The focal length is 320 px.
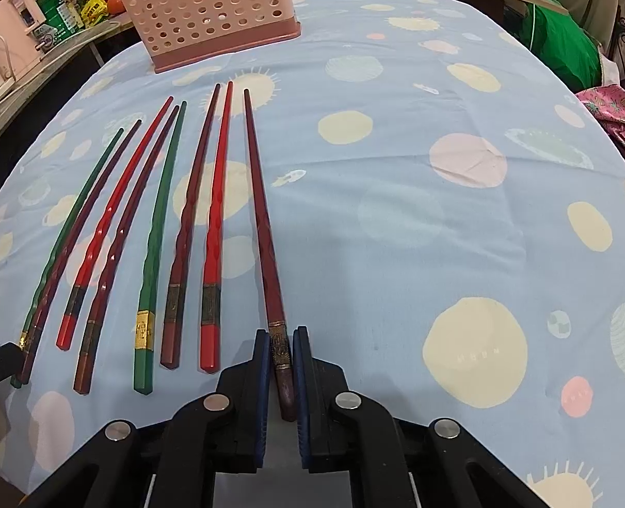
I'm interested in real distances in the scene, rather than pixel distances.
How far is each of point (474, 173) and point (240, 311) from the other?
141 mm

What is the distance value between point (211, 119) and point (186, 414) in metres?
0.215

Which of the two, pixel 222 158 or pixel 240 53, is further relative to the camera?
pixel 240 53

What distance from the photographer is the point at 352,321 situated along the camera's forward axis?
127mm

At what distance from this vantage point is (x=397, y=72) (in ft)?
0.725

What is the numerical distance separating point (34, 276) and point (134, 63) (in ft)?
1.229

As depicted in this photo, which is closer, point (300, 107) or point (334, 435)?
point (334, 435)

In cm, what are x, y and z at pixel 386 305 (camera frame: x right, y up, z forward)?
(3.1, -2.1, 12.8)

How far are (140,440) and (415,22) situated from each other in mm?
427

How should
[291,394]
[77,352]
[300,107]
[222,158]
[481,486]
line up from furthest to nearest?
1. [300,107]
2. [222,158]
3. [77,352]
4. [291,394]
5. [481,486]

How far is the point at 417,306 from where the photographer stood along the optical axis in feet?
0.413

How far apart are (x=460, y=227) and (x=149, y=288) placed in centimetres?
15.5

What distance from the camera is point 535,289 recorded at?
0.120 meters

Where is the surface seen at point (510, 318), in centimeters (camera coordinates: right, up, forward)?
(8.5, -2.7, 11.6)

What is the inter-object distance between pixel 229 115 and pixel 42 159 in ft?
0.844

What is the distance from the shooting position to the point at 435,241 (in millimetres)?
140

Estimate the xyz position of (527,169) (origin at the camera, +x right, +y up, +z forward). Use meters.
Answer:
(0.130, 0.051, 0.155)

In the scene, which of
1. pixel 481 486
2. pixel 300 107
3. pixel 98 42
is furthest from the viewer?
pixel 98 42

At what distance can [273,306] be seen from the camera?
0.133 metres

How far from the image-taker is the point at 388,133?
182 mm

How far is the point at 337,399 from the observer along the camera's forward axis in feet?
0.248

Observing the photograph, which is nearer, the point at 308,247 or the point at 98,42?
the point at 308,247

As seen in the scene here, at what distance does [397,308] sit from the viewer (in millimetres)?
127
